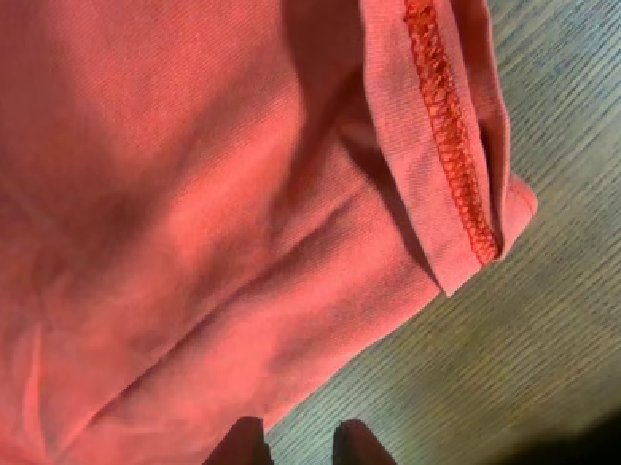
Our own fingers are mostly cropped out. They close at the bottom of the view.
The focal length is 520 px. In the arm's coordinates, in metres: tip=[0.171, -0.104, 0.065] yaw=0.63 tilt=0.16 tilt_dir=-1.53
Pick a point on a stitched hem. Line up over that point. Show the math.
Stitched hem: at (438, 89)
Spot straight below the gripper: (320, 243)
Error right in the image ≈ 0.024 m
Error up in the image ≈ 0.052 m
Image right, in the arm's axes = (cos(yaw), sin(yaw)) = (cos(0.63), sin(0.63)) = (0.808, 0.589)
Image up, in the arm's axes = (-sin(yaw), cos(yaw)) = (-0.589, 0.808)
Move = error right × image right + error up × image up = 0.024 × (0.808, 0.589) + 0.052 × (-0.589, 0.808) = (-0.011, 0.056) m
Goal = tip + move = (0.171, -0.104) + (-0.011, 0.056) = (0.160, -0.048) m
Distance to move = √((-0.011)² + 0.056²) = 0.057 m
Already lined up (within 0.02 m)? 0.057 ≥ 0.02, so no
